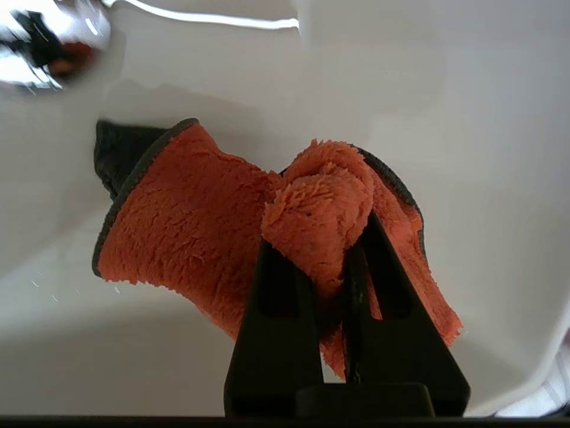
Q1. The drain plug at (4, 41) or the sink basin at (439, 119), which one's closer?
A1. The drain plug

Q2. The towel at (189, 220) or pixel (165, 114), which one's closer?
A2. The towel at (189, 220)

Q3. Pixel (89, 118) or pixel (525, 111), which one's closer?
A3. Pixel (89, 118)

Q4. Pixel (372, 275) or pixel (144, 247), which one's closer?
A4. Pixel (372, 275)

Q5. Pixel (127, 126) or pixel (462, 63), which one's closer?
A5. Pixel (127, 126)

Q6. dist the sink basin at (439, 119) to the drain plug at (4, 41)?
A6. About 25.1 cm

Q7. dist pixel (89, 118) to the towel at (189, 220)?
A7. About 11.4 cm

